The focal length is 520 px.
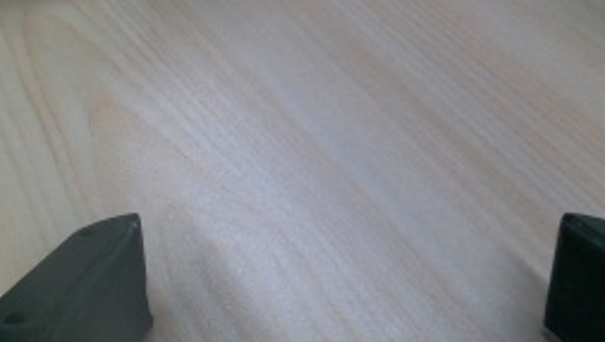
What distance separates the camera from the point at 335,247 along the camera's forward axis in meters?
0.110

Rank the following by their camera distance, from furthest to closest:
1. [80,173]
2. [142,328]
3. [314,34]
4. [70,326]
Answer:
[314,34] > [80,173] > [142,328] > [70,326]

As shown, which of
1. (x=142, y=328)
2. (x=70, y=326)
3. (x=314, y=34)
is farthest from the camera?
(x=314, y=34)

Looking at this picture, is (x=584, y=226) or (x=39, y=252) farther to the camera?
(x=39, y=252)

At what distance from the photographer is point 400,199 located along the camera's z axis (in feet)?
0.383

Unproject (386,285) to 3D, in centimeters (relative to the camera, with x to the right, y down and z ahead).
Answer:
(1.7, 2.4, 10.5)

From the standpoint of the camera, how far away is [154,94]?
13.5 centimetres

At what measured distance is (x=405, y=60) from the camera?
5.51 inches

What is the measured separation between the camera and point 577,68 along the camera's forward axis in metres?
0.137

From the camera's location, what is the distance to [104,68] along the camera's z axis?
14.0 centimetres

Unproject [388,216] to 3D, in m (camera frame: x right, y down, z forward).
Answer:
(0.019, 0.010, 0.114)

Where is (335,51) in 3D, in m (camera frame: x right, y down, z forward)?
(0.009, -0.032, 0.142)

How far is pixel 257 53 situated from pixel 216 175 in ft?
0.129

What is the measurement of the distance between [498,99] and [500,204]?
0.031 m

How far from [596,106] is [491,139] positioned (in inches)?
1.16

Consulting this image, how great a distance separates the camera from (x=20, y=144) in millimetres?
127

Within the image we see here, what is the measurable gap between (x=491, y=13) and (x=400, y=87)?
3.9 centimetres

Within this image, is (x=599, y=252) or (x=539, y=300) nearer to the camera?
(x=599, y=252)

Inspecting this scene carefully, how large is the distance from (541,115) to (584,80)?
1.8 cm

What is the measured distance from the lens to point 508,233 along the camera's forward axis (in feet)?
0.366

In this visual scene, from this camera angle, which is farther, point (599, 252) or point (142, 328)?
point (142, 328)

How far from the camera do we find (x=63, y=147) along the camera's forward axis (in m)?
0.126

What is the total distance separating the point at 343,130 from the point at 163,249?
0.166 feet
